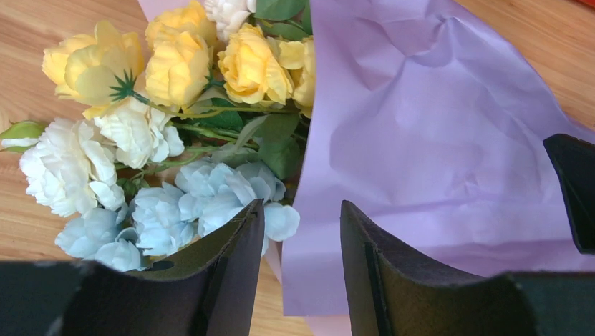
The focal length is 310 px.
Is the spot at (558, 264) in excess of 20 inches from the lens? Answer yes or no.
no

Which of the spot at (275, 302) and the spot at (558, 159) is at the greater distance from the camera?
the spot at (275, 302)

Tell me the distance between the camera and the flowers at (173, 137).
8.8 inches

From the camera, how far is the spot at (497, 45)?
8.8 inches

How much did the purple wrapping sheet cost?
Can't tell from the photo

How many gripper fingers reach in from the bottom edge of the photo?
Two

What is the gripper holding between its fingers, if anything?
Nothing

